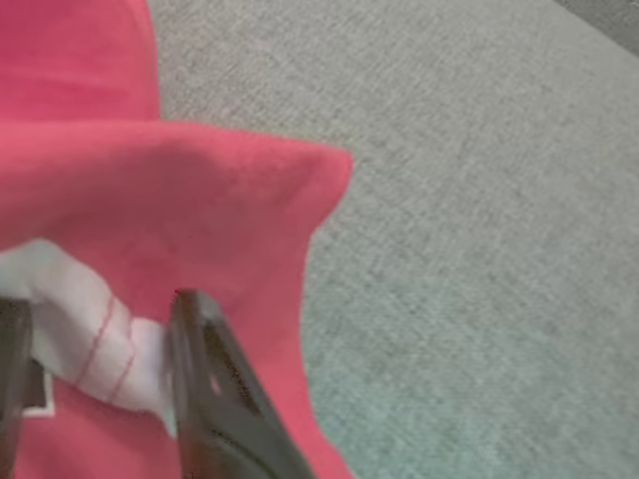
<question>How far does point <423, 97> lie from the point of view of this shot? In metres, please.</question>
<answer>approximately 0.183 metres</answer>
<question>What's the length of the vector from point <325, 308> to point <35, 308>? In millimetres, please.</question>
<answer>approximately 55 millimetres</answer>
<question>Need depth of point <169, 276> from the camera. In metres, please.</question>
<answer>approximately 0.106 metres</answer>
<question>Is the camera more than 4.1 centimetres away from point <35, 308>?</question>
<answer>yep</answer>
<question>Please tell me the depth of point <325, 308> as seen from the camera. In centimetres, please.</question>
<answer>approximately 13.2 centimetres</answer>
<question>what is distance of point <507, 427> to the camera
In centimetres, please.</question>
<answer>approximately 13.8 centimetres</answer>
